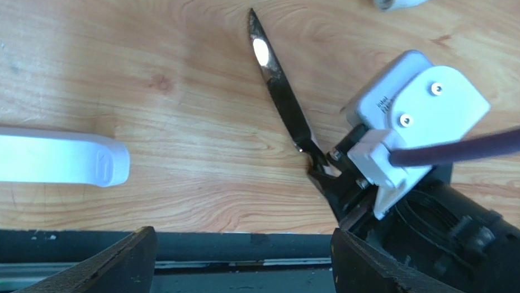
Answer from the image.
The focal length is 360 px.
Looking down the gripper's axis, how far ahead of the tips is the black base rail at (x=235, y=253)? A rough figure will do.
Around 10cm to go.
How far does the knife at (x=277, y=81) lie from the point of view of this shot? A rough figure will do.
About 28cm.
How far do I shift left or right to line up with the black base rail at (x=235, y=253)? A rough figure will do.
About 1cm left.
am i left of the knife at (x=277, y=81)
yes
